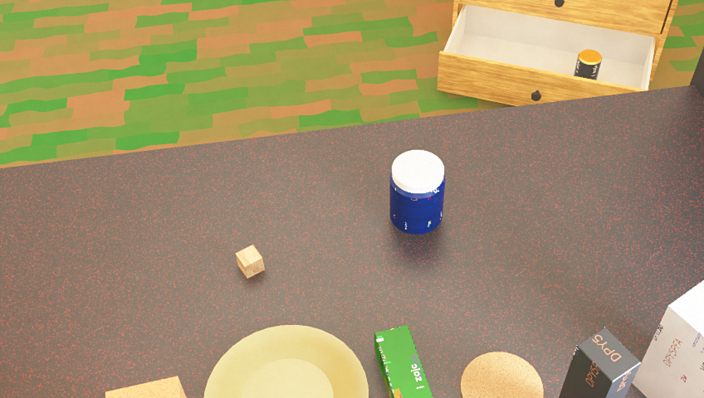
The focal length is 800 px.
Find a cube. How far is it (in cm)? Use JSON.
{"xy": [250, 261], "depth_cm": 106.8}
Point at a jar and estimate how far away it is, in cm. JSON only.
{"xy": [417, 191], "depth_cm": 105.3}
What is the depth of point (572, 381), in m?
0.83
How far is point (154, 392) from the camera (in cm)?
86.7
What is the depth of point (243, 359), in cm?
98.9
